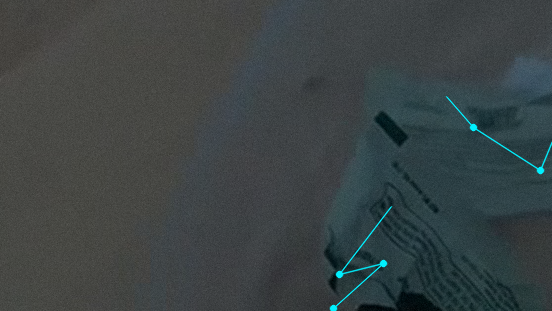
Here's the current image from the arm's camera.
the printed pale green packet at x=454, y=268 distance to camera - 14.4 cm
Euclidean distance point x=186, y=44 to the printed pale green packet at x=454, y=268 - 9.0 cm
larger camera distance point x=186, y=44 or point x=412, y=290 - Point x=186, y=44
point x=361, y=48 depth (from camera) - 16.4 cm
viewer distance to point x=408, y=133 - 15.2 cm
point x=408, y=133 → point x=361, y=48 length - 2.7 cm
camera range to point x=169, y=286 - 16.6 cm
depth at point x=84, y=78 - 18.0 cm
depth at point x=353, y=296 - 14.9 cm
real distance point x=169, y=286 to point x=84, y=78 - 6.1 cm
